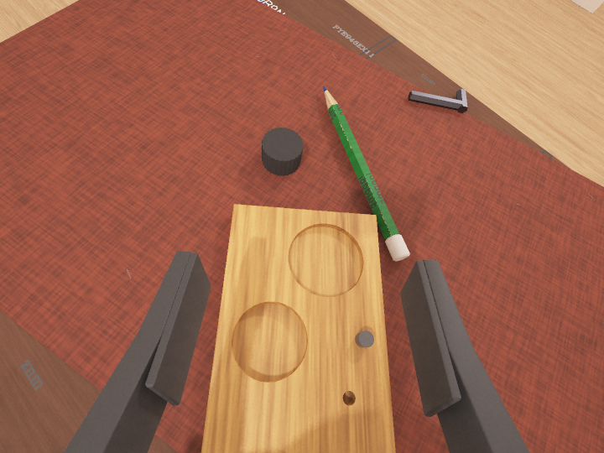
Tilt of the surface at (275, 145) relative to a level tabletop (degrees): 0
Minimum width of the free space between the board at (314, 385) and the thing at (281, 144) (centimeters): 3
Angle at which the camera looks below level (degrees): 65
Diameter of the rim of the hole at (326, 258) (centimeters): 4
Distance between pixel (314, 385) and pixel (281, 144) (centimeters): 13
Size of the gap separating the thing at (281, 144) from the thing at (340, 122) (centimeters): 3
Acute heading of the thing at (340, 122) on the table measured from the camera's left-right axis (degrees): 72
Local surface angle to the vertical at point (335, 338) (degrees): 90
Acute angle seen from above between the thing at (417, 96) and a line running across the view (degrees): 8
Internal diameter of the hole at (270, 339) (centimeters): 4
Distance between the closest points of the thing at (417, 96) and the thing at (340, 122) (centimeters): 6
